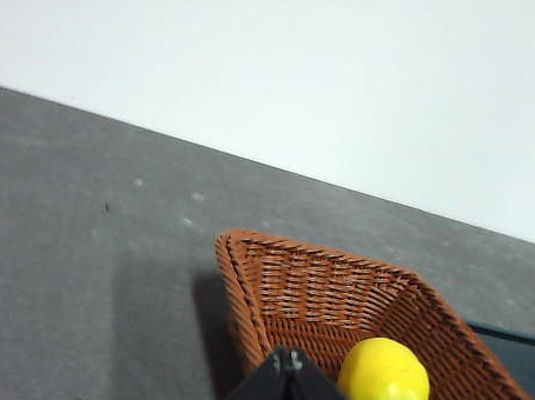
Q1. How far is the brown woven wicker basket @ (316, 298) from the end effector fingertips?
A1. approximately 30.3 centimetres

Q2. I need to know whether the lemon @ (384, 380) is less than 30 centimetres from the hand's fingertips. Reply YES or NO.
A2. YES

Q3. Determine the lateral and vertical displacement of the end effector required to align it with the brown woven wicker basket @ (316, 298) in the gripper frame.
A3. right 2.4 centimetres, down 11.2 centimetres

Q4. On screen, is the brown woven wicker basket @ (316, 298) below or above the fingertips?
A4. above

